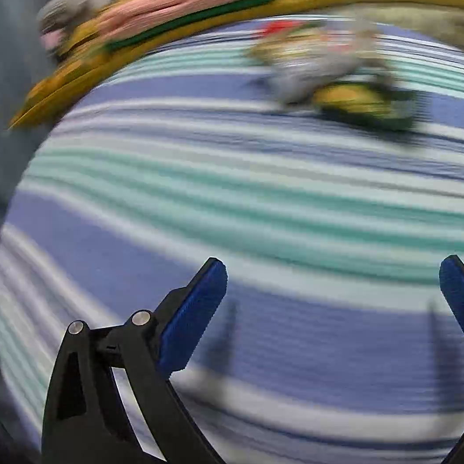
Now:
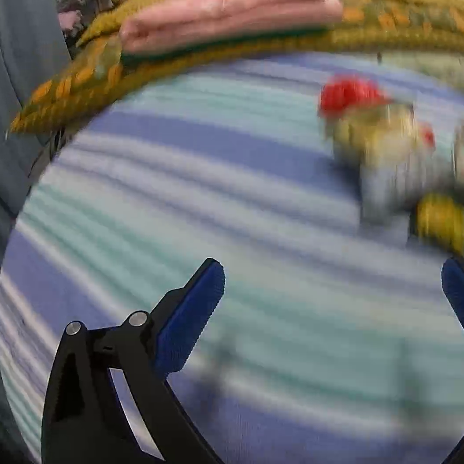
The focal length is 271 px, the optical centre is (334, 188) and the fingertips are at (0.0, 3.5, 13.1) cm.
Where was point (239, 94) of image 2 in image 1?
[195, 55]
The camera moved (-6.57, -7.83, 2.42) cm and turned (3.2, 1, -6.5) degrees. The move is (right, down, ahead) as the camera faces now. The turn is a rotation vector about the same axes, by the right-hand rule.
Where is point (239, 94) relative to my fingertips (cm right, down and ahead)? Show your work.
In image 1: (195, 55)
Lens distortion: too large to triangulate
Estimated depth ≈ 29.2 cm
Right of the camera ≈ -11.1 cm
Down from the camera ≈ -11.0 cm
Offset = (right, down, depth) − fingertips = (-11.1, -11.0, 29.2) − (0.0, 3.5, 13.1) = (-11.1, -14.5, 16.1) cm
Between the fingers? no
